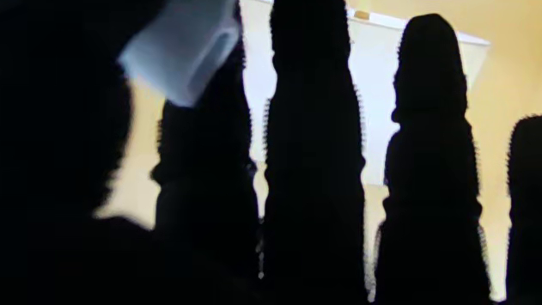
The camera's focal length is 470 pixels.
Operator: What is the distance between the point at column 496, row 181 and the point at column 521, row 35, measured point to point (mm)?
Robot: 146mm.
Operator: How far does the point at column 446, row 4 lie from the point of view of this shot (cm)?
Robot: 39cm.
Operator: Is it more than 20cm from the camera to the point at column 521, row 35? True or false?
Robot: True.
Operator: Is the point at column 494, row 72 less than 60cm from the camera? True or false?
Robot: True.
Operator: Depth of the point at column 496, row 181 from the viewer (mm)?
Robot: 455mm.
